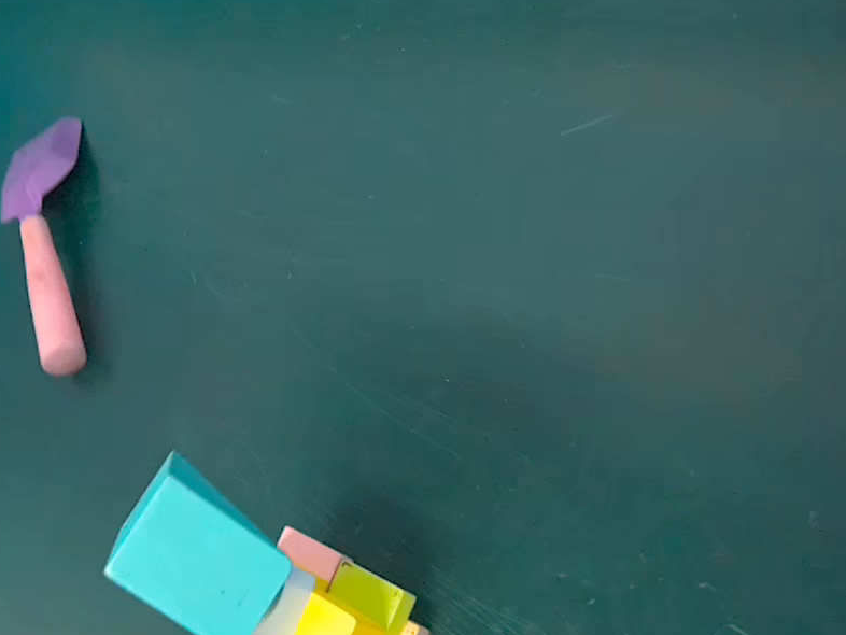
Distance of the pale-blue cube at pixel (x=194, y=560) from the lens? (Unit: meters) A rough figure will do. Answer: Roughly 0.19 m from the viewpoint.
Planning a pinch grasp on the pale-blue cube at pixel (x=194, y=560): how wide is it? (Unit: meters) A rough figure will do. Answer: It's about 0.04 m across.
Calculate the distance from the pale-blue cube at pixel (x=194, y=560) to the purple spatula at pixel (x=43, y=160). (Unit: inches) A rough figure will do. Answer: About 15 in apart.
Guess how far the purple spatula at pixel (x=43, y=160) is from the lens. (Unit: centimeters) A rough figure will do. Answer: Depth: 48 cm.
